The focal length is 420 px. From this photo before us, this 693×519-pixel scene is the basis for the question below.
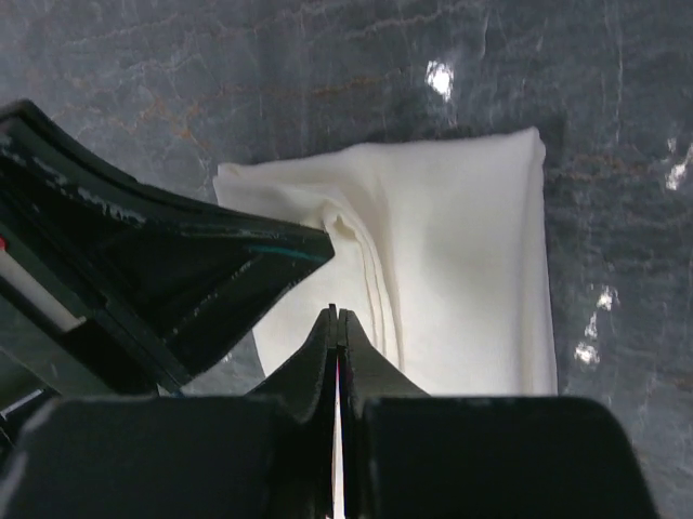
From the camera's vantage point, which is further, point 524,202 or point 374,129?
point 374,129

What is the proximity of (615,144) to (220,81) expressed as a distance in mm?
175

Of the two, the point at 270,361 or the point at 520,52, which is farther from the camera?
the point at 270,361

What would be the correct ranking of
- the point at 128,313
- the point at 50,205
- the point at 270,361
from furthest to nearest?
1. the point at 270,361
2. the point at 128,313
3. the point at 50,205

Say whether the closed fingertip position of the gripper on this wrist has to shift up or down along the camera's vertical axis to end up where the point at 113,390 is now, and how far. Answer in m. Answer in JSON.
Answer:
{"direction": "down", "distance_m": 0.021}

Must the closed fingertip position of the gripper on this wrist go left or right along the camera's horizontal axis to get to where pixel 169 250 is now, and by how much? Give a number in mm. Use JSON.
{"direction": "left", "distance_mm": 58}

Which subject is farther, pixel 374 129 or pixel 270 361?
pixel 270 361

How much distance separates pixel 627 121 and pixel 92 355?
182mm

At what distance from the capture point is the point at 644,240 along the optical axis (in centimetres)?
14.2

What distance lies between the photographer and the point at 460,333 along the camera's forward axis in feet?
0.591

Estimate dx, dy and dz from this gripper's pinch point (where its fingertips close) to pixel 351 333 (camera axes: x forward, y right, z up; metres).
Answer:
(-0.032, 0.004, 0.001)

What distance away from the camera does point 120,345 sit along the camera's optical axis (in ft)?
0.452

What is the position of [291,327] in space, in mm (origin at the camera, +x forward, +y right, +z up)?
(231, -29, -36)

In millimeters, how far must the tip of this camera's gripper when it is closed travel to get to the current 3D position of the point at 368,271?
46

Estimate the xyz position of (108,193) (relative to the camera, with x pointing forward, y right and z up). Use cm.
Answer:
(12.4, -6.9, 2.0)

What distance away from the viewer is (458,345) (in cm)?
18.3

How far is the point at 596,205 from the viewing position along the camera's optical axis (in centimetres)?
14.5

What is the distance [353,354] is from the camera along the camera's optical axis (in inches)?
3.98

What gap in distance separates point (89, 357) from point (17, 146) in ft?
0.208

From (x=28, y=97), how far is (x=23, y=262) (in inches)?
11.03

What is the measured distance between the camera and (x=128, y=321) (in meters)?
0.135

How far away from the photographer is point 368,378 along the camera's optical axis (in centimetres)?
8.6

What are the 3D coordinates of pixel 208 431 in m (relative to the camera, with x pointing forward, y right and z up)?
(0.033, -0.011, -0.013)

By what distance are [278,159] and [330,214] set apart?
0.048 metres

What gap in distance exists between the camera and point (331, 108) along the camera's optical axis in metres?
0.184

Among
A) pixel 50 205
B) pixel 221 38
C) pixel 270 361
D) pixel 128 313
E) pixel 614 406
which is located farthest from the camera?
pixel 270 361

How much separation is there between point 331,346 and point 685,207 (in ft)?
0.394
